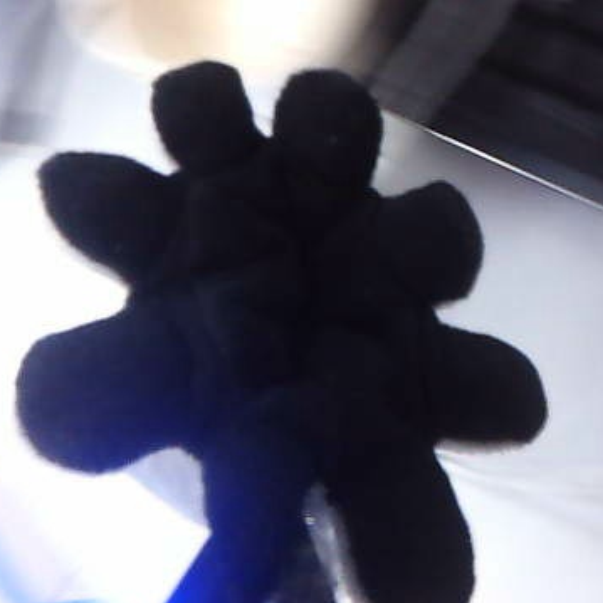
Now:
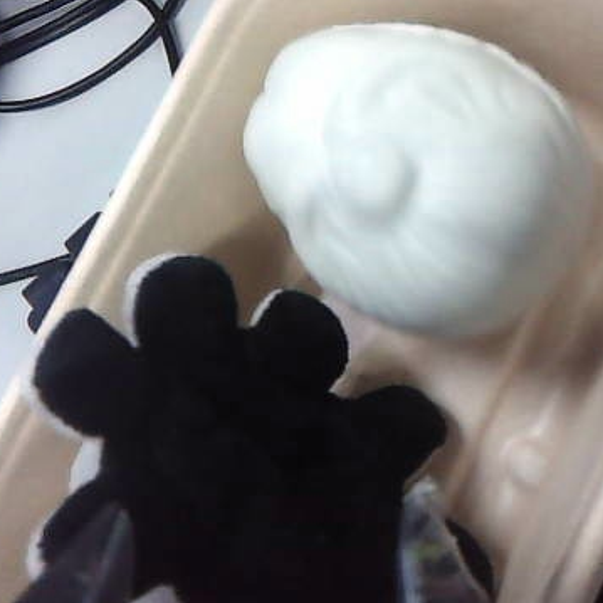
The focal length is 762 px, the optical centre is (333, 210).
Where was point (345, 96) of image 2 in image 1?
out of view
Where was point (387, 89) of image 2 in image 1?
out of view
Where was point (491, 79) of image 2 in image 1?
out of view
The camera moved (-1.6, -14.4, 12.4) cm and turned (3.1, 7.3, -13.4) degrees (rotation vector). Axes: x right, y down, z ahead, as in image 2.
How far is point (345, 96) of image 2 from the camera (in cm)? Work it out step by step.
Same point in image 1: out of view, so can't triangulate
Depth: about 14.6 cm
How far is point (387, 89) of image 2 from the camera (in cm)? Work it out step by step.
Same point in image 1: out of view, so can't triangulate
Depth: about 14.1 cm
